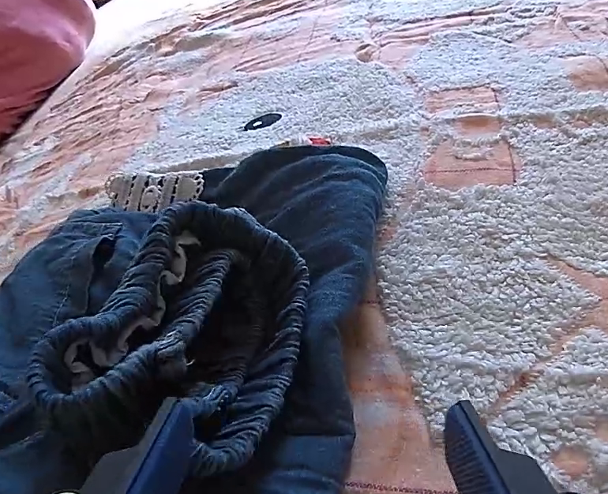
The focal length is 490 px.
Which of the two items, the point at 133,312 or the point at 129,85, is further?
the point at 129,85

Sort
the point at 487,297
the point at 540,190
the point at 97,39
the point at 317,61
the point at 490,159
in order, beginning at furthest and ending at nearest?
the point at 97,39 → the point at 317,61 → the point at 490,159 → the point at 540,190 → the point at 487,297

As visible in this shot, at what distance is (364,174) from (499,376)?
10.6cm

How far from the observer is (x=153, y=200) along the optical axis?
0.237m

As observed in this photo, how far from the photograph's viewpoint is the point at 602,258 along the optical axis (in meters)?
0.168

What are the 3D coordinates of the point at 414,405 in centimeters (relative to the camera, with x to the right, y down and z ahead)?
(3.7, 5.3, 15.4)

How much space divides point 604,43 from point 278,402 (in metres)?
0.326

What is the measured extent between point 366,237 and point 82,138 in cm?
44.5

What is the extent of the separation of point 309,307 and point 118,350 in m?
0.067

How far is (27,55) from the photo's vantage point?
0.720m

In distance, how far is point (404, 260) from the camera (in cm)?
20.1

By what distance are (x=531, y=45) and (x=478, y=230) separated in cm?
20.1

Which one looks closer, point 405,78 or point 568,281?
point 568,281

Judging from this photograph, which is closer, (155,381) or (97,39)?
(155,381)

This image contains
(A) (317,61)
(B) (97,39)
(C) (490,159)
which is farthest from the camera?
(B) (97,39)

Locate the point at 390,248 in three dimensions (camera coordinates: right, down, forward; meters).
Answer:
(0.037, 0.001, 0.208)

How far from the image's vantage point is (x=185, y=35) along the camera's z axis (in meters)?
0.630

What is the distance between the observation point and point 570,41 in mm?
294

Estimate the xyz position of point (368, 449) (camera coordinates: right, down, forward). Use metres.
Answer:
(0.021, 0.065, 0.146)

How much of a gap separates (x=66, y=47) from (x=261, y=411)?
0.914 meters

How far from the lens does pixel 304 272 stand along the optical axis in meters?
0.167

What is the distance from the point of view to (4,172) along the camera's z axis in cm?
58.0

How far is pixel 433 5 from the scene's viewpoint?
1.387ft
